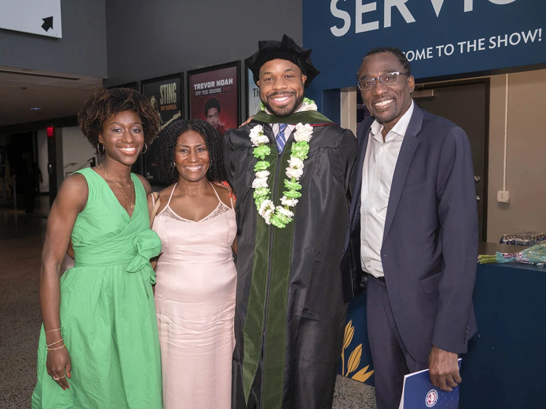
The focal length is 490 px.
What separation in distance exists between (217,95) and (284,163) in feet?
8.04

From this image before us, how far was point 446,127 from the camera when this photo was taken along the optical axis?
72.8 inches

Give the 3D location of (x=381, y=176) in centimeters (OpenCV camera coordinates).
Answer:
(45, -11, 201)

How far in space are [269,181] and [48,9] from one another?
417 centimetres

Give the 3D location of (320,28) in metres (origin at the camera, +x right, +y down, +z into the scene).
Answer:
(0.33, -1.21, 3.35)

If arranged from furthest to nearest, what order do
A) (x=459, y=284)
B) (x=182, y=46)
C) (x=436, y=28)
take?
(x=182, y=46) > (x=436, y=28) > (x=459, y=284)

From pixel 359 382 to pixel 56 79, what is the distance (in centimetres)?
481

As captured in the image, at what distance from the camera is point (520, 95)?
17.6ft

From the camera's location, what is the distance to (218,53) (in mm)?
4290

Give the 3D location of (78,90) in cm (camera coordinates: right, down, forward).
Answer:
(-289, -169, 714)

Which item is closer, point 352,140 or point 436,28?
point 352,140

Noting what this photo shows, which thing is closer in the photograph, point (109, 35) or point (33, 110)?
point (109, 35)

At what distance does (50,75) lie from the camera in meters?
5.50

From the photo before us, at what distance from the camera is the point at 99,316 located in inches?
78.5

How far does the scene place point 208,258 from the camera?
2.17 metres

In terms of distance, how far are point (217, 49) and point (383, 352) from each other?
3133 mm

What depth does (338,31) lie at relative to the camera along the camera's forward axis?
324 cm

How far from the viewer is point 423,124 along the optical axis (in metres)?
1.94

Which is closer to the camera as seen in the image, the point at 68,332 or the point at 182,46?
the point at 68,332

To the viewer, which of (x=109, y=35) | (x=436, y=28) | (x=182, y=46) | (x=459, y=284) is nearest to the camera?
(x=459, y=284)

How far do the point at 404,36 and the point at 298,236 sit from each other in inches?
63.0

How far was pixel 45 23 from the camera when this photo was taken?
501 cm

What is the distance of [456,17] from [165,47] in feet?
9.88
